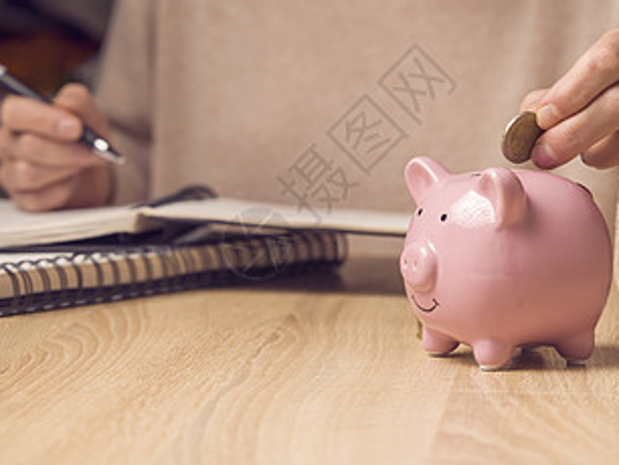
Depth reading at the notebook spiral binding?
approximately 87.6 cm
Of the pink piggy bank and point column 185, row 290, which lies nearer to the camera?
the pink piggy bank
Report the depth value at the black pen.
approximately 100.5 cm
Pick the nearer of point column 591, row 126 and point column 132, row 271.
point column 591, row 126
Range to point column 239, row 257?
approximately 91.4 cm
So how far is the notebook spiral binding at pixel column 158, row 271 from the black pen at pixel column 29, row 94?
approximately 18.6 cm
